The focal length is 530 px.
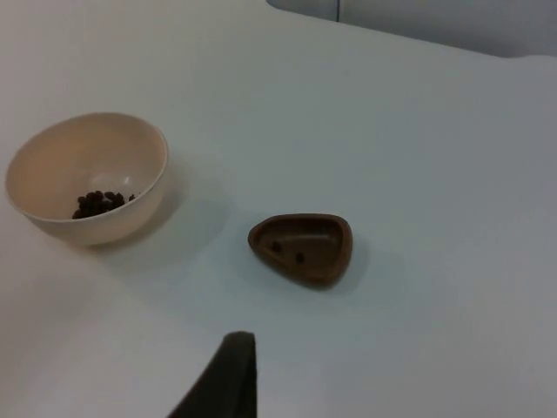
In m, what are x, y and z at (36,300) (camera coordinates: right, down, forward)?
(-0.210, 0.067, 0.467)

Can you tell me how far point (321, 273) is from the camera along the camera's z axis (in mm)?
453

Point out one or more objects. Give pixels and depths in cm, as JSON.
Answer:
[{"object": "bowl", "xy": [87, 177], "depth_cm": 55.0}]

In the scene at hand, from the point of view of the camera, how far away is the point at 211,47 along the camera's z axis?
73.6 cm

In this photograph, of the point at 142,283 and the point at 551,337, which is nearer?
the point at 551,337

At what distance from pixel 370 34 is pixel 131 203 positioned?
457mm

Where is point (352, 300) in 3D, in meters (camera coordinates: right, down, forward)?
(0.064, 0.065, 0.452)

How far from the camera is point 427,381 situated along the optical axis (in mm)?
401

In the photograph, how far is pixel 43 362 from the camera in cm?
42.7

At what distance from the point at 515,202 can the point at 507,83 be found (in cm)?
20.6

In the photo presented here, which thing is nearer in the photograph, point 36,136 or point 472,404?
point 472,404

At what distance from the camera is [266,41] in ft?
2.428

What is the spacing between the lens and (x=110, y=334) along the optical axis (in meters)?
0.441

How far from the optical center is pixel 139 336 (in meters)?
0.438

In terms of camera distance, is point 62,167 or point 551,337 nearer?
point 551,337

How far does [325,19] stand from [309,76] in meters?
0.174

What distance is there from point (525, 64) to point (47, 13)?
0.689 m

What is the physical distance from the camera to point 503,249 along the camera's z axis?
0.481 m
